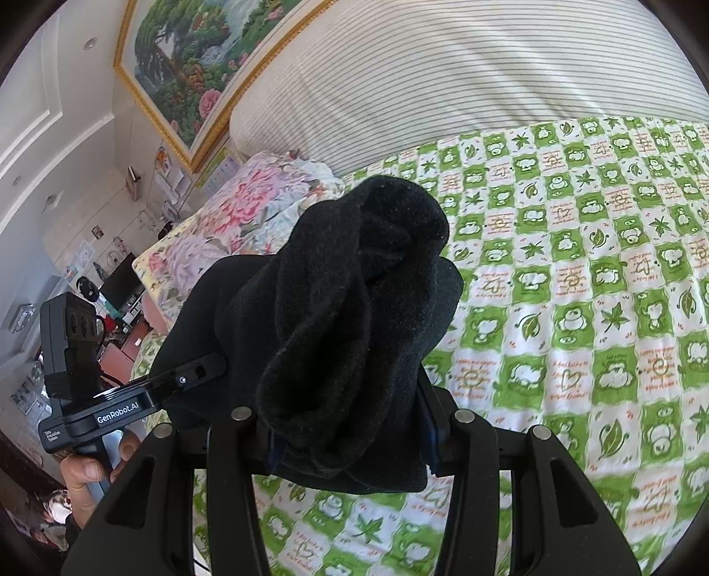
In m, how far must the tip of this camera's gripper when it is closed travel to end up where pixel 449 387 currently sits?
0.109

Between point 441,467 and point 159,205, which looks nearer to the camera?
point 441,467

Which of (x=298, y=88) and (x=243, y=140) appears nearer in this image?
(x=298, y=88)

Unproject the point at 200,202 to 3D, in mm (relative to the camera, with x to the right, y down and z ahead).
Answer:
(-996, -587, 1535)

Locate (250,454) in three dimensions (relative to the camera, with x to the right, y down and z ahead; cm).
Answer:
(-3.0, 4.8, 6.6)

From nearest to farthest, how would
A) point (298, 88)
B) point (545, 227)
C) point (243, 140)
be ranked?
point (545, 227) → point (298, 88) → point (243, 140)

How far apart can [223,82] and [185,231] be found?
0.655m

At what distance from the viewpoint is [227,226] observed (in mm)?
487

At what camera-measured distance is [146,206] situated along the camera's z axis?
216.9cm

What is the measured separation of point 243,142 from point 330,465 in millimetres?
781

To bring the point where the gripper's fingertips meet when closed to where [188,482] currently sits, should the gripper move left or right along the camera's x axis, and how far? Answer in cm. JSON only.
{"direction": "left", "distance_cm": 5.1}

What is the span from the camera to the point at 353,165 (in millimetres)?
543

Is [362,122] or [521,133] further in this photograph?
[362,122]

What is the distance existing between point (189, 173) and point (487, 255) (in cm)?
167.5

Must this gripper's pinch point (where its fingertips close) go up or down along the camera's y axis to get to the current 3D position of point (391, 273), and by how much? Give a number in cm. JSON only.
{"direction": "up", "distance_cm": 4.3}

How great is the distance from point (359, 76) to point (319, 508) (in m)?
0.594

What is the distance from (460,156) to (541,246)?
21.1 cm

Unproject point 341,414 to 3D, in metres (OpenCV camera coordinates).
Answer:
(-0.003, 0.038, 0.078)

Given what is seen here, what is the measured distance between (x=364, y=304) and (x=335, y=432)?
42 millimetres

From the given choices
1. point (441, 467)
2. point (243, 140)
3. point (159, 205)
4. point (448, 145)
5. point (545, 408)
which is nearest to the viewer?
point (441, 467)

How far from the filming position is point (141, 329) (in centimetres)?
199.0

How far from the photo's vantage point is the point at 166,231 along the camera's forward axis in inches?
81.62

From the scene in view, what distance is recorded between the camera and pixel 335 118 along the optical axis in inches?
18.26

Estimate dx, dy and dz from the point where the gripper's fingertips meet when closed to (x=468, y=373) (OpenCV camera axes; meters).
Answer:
(0.091, 0.029, 0.067)

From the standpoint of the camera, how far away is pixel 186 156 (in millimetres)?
1157

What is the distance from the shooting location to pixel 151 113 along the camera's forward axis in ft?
3.133

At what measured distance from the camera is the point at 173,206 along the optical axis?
1.796m
